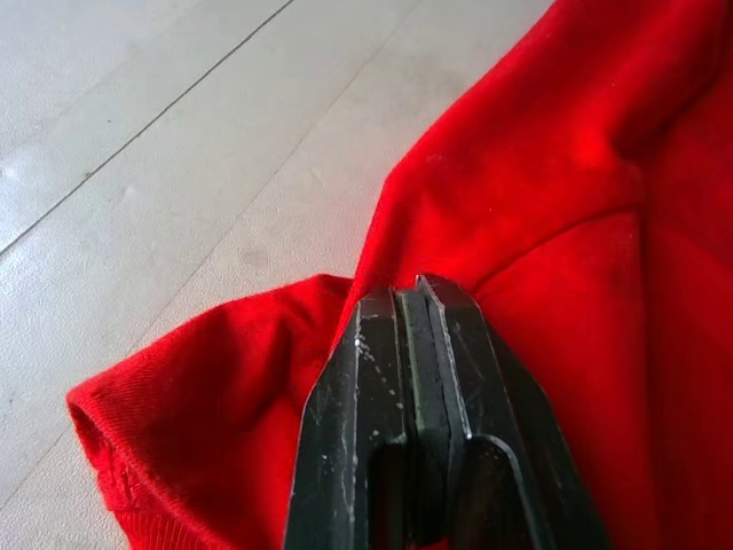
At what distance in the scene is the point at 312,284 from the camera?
0.359 feet

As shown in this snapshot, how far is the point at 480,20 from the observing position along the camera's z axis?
0.193 meters

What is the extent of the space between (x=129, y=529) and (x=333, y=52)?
6.44 inches

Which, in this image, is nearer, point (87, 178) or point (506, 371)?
point (506, 371)

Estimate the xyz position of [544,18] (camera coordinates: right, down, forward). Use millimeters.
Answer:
(58, -83, 146)

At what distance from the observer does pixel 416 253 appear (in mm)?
111

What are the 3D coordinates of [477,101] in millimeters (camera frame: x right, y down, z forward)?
(32, -50, 132)

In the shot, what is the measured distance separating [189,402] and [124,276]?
0.055 meters

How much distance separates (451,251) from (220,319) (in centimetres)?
5.7

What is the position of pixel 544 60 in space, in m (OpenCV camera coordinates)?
(0.054, -0.065, 0.137)

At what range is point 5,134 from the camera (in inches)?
5.47

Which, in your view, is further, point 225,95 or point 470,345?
point 225,95

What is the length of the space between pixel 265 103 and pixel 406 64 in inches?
2.27

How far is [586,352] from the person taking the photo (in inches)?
3.47

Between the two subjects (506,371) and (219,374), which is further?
(219,374)

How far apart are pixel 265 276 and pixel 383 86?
88mm

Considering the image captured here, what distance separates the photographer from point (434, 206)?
0.388ft

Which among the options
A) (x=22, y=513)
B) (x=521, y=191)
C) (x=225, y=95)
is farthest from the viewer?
(x=225, y=95)

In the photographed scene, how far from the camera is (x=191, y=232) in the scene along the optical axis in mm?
129

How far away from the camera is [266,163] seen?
14.4cm

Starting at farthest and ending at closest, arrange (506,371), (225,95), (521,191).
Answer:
(225,95) → (521,191) → (506,371)

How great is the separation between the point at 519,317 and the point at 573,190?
44 mm

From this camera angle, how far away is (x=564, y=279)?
100 mm
